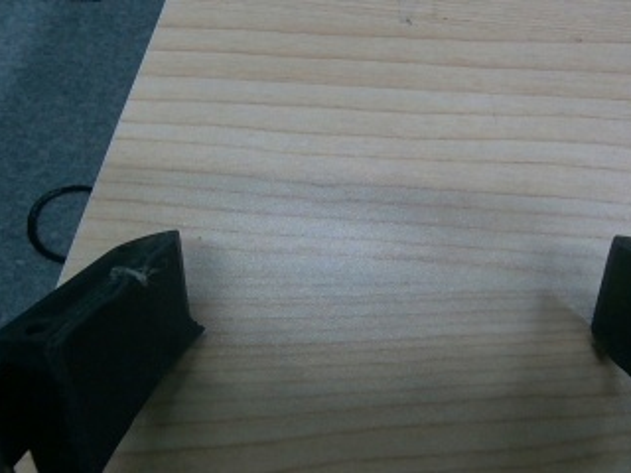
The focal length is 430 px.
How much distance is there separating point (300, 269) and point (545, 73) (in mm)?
97

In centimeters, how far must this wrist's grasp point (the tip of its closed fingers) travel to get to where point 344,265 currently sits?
1.4

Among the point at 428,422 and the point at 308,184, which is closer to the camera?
the point at 428,422

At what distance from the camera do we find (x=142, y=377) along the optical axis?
76mm

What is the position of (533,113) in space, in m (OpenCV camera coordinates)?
(0.064, -0.036, 0.121)

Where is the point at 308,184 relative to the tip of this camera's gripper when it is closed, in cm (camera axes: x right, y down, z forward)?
(-2.1, -2.2, 0.4)

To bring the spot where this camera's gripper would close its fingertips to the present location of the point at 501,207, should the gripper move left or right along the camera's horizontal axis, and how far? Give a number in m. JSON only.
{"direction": "right", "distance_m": 0.030}

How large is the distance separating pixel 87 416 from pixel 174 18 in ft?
0.426

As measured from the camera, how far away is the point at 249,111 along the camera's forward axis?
0.420 feet

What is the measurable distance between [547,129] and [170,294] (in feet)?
0.357

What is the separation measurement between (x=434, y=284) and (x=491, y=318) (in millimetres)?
15

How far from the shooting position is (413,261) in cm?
10.5

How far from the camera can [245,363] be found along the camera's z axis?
0.321ft

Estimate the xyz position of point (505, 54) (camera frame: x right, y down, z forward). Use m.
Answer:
(0.060, -0.058, 0.131)

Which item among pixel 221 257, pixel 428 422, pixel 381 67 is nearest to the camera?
pixel 428 422

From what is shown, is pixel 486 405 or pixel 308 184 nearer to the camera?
pixel 486 405

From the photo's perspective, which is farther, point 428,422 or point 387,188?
point 387,188

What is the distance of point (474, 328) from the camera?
0.097m

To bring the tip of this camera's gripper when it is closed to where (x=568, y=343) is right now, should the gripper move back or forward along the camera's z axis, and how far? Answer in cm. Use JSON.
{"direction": "back", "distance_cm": 1.9}

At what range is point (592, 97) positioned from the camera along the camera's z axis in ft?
0.399

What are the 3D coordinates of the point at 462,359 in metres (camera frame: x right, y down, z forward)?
(0.033, 0.028, 0.094)

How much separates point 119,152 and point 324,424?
0.302 ft

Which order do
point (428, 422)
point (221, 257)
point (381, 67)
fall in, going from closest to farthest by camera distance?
point (428, 422), point (221, 257), point (381, 67)

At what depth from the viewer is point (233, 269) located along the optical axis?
0.108m

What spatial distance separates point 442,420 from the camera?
0.292 ft

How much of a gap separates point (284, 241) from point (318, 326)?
2.4 centimetres

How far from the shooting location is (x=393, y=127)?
122 mm
